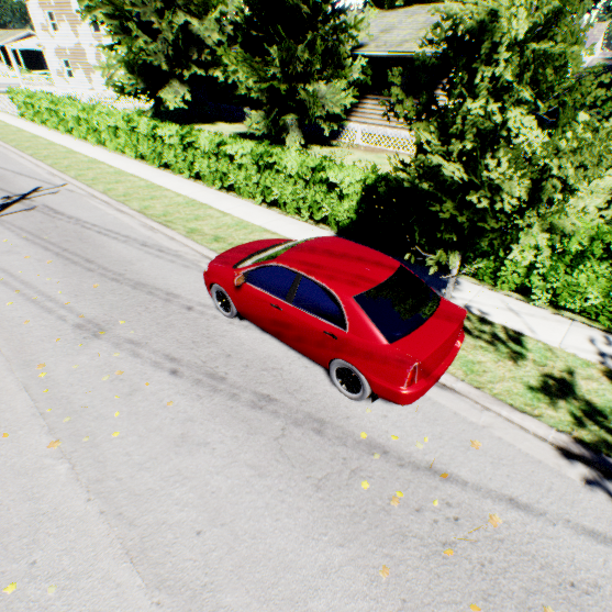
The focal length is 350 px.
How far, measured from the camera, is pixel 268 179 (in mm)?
11159

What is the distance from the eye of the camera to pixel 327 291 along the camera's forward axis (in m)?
4.92

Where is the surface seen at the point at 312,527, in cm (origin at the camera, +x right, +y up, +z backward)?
(8, -241, -373)

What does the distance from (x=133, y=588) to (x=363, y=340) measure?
138 inches

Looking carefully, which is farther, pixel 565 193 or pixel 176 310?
pixel 176 310

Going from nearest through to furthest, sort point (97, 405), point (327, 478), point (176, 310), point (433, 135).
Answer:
1. point (327, 478)
2. point (433, 135)
3. point (97, 405)
4. point (176, 310)

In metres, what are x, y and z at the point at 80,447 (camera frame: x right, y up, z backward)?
(-2.88, -1.83, -4.58)

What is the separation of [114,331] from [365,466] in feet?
16.5

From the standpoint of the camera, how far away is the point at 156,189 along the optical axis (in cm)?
1326

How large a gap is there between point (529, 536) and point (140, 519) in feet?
13.9

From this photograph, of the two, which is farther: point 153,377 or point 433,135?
point 153,377

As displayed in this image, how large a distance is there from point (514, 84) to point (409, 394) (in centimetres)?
378

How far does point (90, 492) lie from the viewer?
4098 millimetres

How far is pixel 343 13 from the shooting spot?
1859cm

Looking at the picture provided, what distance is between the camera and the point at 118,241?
386 inches

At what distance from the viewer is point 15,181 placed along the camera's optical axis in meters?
14.2

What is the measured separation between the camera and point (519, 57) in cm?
397

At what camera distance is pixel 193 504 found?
13.0 feet

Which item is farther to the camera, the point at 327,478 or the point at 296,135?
the point at 296,135

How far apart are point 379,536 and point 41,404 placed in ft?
16.2

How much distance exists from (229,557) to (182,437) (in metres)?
1.65

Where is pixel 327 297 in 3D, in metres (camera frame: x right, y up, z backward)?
(0.32, 0.11, -4.93)

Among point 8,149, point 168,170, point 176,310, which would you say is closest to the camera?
point 176,310
